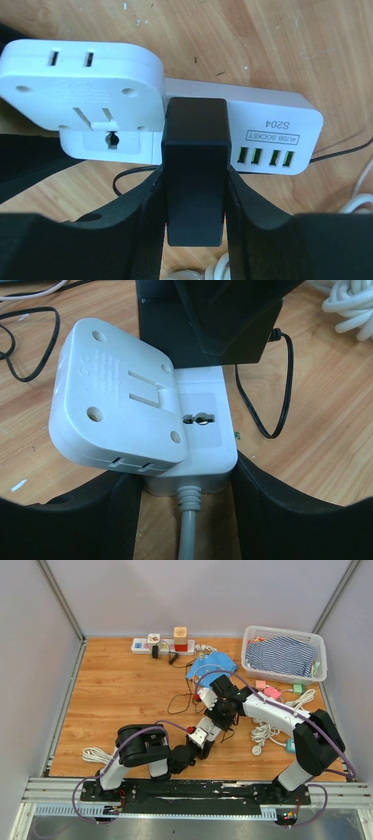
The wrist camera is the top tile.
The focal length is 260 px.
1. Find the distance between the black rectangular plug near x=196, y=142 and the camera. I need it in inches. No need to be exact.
4 inches
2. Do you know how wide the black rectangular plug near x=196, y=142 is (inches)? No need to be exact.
1 inch
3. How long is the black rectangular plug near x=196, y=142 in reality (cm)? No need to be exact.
8 centimeters
